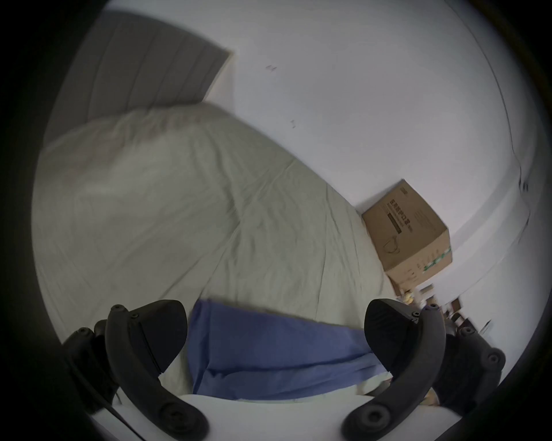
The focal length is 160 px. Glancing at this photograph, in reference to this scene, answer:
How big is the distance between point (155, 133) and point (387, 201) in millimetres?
1465

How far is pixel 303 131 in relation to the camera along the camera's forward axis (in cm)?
94.2

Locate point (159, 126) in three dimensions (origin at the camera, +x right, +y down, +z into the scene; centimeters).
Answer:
(-35.0, -28.3, 34.9)

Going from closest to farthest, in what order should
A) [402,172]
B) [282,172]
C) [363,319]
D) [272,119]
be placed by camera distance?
[363,319] → [282,172] → [272,119] → [402,172]

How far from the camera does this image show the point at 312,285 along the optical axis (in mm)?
361

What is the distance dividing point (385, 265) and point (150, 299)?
1.141m

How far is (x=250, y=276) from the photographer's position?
0.272m

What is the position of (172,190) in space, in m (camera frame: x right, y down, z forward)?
(-0.199, -0.058, 0.268)

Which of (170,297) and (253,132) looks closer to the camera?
(170,297)

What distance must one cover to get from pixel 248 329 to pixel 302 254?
240 millimetres

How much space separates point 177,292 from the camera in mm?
176

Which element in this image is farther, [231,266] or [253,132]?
[253,132]

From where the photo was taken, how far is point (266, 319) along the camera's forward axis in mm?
234

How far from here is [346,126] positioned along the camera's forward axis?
2.897 feet

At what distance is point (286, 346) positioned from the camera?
218 mm

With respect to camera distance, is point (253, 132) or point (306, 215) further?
point (253, 132)

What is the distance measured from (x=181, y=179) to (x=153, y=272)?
20.8 cm

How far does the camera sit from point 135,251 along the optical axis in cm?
16.6

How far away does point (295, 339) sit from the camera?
9.40 inches

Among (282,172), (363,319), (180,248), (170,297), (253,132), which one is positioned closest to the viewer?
(170,297)

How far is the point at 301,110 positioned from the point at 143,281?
1083 mm

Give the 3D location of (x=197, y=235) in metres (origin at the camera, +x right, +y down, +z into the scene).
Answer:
(-0.131, 0.025, 0.252)

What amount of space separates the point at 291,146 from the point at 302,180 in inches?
15.00
